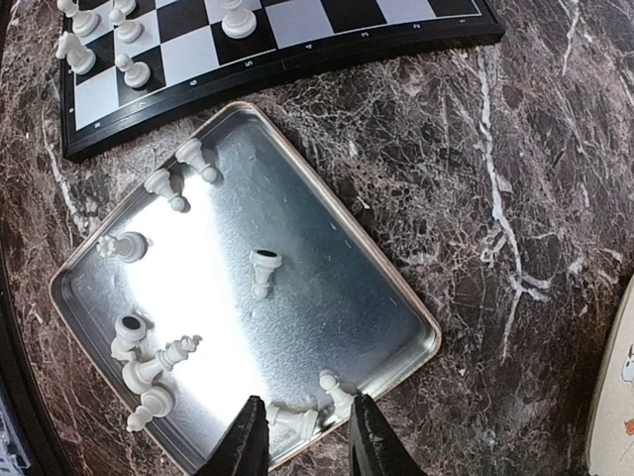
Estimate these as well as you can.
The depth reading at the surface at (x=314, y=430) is 6 inches.
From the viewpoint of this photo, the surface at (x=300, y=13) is 6 inches away.
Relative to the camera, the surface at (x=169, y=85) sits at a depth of 6 inches.
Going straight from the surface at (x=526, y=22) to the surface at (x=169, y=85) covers 10 inches.
